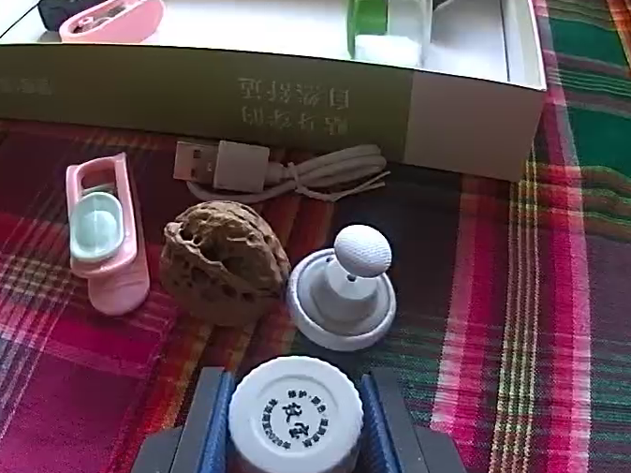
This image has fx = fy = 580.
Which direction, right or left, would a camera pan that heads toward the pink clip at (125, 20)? left
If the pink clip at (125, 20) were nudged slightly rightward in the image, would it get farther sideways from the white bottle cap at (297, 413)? no
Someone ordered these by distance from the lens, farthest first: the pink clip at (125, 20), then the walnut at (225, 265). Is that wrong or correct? correct
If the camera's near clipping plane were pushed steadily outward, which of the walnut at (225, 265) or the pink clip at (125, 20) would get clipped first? the walnut
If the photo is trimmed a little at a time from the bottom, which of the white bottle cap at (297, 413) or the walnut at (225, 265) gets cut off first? the white bottle cap
